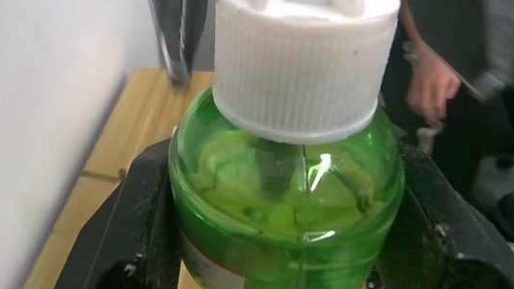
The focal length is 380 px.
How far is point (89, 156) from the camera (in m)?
0.48
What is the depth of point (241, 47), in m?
0.05
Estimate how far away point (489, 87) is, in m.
0.07
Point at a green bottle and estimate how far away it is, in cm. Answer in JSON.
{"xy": [288, 166], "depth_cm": 5.9}
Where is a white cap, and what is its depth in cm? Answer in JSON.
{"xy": [309, 4], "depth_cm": 5.4}
